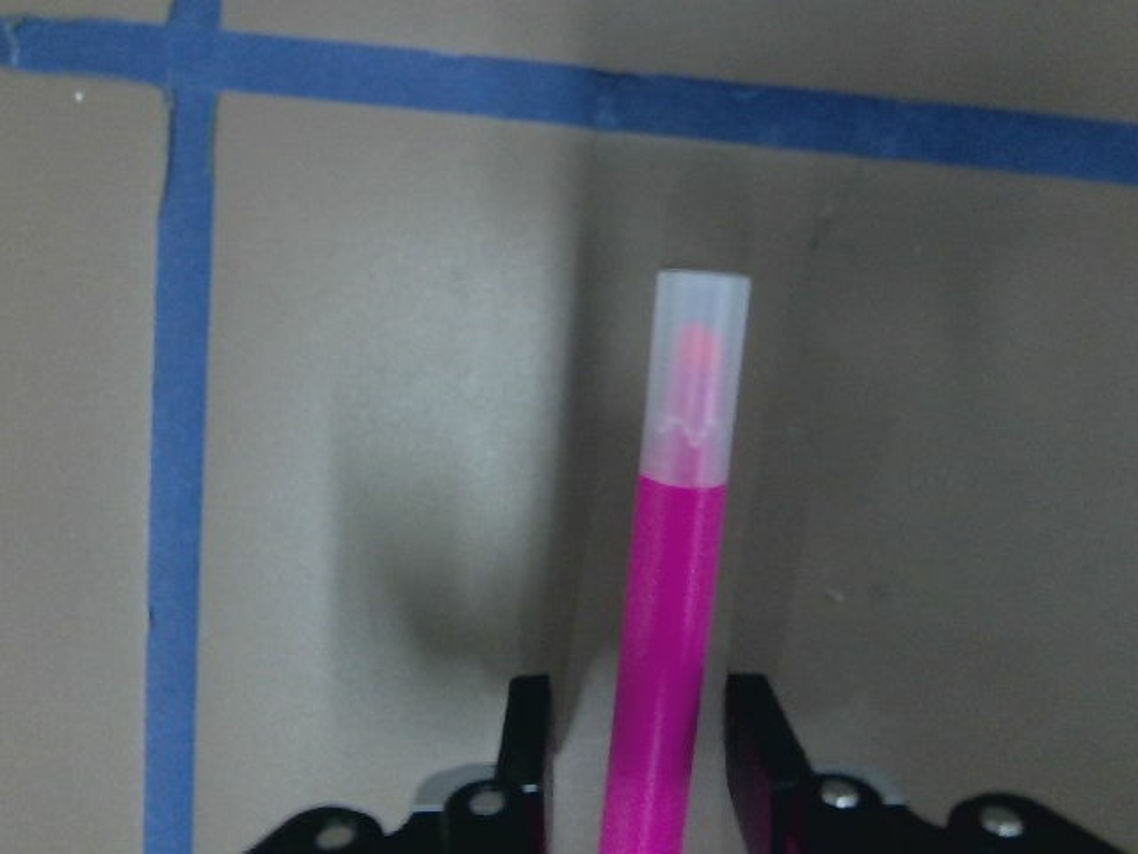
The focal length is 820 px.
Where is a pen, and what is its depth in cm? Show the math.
Location: (701, 306)
Endpoints: (630, 559), (715, 569)
Size in the image = sqrt((715 - 630)**2 + (569 - 559)**2) = 86 px
True size ~ 1.5 cm
Depth = focal length * true size / size in the image = 820 * 1.5 / 86 = 14.3 cm
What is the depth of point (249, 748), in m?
0.16
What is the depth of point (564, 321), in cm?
14.7
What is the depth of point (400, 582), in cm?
15.5
